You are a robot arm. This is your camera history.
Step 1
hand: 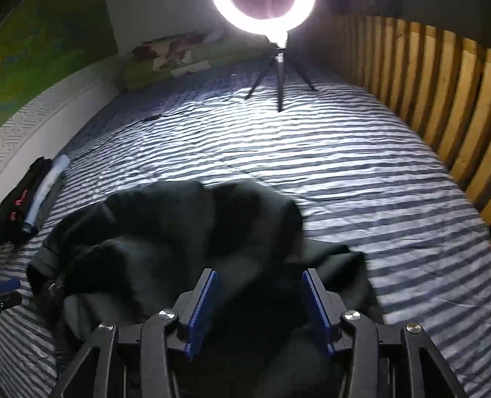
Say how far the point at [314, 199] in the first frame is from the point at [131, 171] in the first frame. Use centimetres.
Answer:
About 38.0 centimetres
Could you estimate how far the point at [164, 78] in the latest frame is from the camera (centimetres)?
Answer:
About 108.6 centimetres
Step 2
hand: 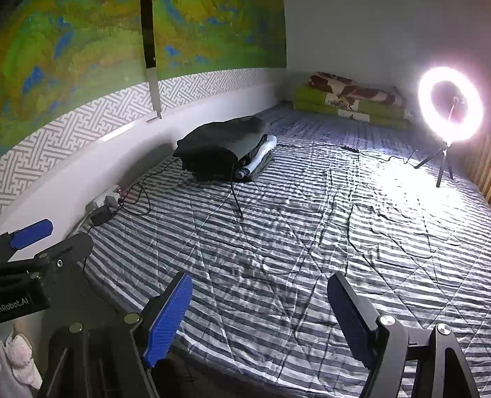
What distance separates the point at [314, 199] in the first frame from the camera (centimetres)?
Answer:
About 28.8 centimetres
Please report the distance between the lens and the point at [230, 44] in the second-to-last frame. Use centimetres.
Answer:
About 95.6 centimetres
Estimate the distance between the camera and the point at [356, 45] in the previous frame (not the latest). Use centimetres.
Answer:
About 48.1 centimetres
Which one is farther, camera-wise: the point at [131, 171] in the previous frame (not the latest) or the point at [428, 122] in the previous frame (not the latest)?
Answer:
The point at [131, 171] in the previous frame (not the latest)
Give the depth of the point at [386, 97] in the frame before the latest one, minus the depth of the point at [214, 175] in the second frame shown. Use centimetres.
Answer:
-24.0 centimetres
